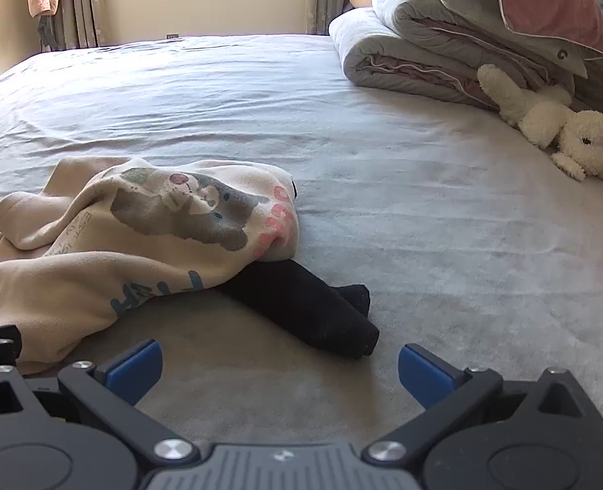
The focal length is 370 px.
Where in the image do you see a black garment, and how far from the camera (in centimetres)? 306,308, 25.0cm
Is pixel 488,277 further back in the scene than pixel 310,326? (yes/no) yes
